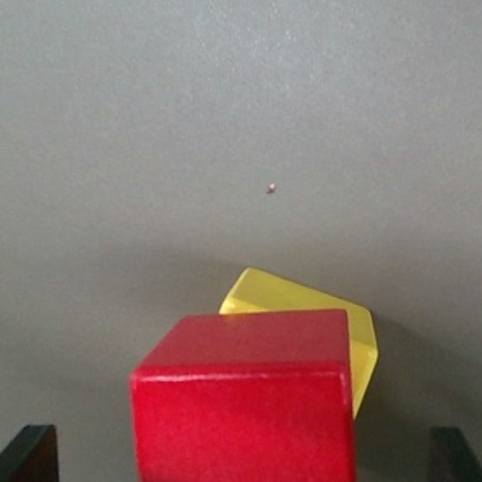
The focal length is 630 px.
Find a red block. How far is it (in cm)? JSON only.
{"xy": [241, 398], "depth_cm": 14.1}
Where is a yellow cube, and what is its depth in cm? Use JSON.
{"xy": [258, 292], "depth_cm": 20.9}
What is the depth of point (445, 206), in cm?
23.0
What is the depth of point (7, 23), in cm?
23.5
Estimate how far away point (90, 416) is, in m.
0.248
